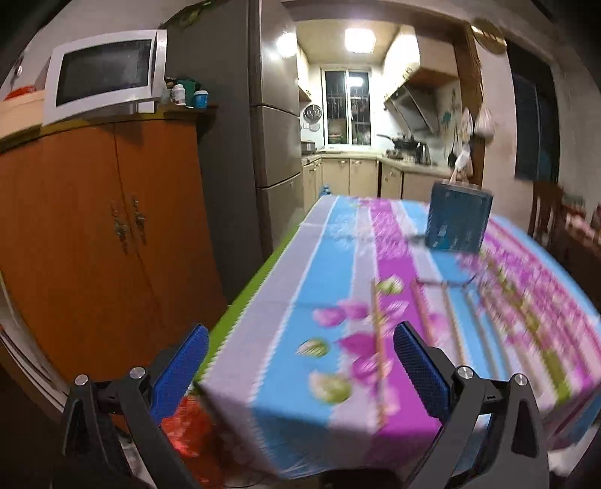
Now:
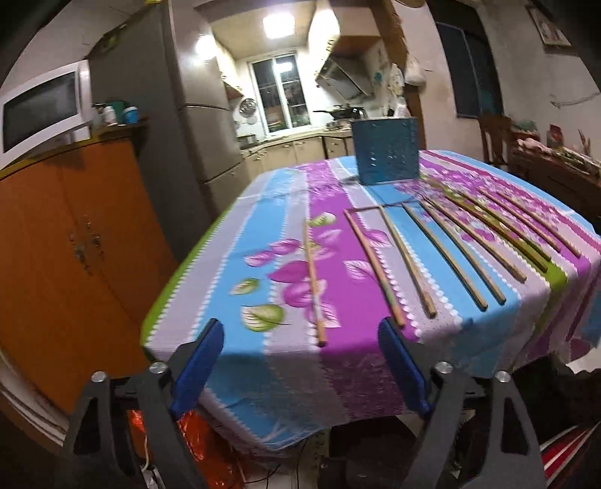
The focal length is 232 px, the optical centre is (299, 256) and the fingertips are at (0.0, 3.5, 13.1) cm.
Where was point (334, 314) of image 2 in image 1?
[396, 398]
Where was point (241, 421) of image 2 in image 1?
[272, 457]
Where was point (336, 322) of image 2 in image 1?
[396, 407]
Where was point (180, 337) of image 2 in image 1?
[243, 386]
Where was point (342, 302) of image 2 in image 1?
[403, 389]
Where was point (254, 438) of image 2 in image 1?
[276, 469]
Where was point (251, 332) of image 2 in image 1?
[317, 402]
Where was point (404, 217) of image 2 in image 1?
[463, 304]
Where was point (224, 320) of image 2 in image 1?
[288, 380]
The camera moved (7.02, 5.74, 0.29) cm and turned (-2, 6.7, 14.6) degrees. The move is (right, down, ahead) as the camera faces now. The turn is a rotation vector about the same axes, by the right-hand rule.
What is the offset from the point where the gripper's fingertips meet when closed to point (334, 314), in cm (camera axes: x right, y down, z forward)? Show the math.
Same point in image 1: (396, 398)
Lens distortion: too large to triangulate
Estimated depth ≈ 18.8 cm
Right of the camera = (x − centre x) × depth ÷ focal length = (334 − 299) × 18.8 ÷ 232 = 2.8 cm
Down from the camera = (y − centre y) × depth ÷ focal length = (314 − 256) × 18.8 ÷ 232 = 4.7 cm
Offset = (right, down, depth) − fingertips = (2.8, 4.7, 18.8) − (0.0, 3.5, 13.1) = (2.8, 1.2, 5.7) cm
Between the fingers? no
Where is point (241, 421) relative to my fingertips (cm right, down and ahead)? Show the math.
Same point in image 1: (272, 457)
Lens distortion: too large to triangulate
Estimated depth ≈ 20.7 cm
Right of the camera ≈ -6.5 cm
Down from the camera ≈ 18.6 cm
Offset = (right, down, depth) − fingertips = (-6.5, 18.6, 20.7) − (0.0, 3.5, 13.1) = (-6.5, 15.1, 7.6) cm
Between the fingers? no
